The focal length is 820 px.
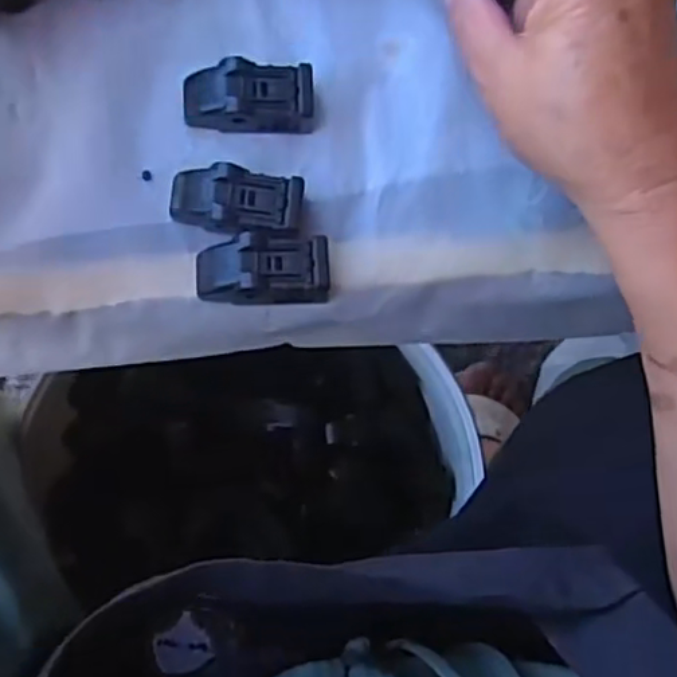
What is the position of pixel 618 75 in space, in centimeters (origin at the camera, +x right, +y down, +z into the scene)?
(9.5, -8.8, 27.4)

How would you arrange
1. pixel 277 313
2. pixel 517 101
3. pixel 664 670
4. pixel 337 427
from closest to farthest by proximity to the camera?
pixel 664 670 → pixel 517 101 → pixel 277 313 → pixel 337 427

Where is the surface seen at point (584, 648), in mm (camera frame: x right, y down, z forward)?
(66, 83, 213)

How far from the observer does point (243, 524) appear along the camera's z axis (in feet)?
1.682

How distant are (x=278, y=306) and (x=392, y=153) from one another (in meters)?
0.077

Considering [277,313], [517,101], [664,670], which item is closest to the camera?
[664,670]

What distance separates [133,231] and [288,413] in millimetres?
236

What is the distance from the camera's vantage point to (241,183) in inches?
12.19

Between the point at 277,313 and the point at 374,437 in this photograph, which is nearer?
the point at 277,313

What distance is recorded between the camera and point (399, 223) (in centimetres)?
32.4

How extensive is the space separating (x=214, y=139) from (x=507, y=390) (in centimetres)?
54.8

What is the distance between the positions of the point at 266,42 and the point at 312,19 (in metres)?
0.022

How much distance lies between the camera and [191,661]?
0.303 meters

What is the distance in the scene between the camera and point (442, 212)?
327 millimetres

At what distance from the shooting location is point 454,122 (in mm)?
334

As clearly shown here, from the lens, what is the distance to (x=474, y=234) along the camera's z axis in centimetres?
32.7

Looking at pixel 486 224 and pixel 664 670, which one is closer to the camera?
pixel 664 670

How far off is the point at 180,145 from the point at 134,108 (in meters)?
0.023

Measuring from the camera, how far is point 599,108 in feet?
0.911

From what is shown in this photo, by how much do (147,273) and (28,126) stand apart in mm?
72

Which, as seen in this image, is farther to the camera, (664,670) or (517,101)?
(517,101)

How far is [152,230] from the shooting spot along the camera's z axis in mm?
318

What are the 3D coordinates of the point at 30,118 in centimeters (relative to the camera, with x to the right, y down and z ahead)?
(-11.7, -8.4, 32.2)
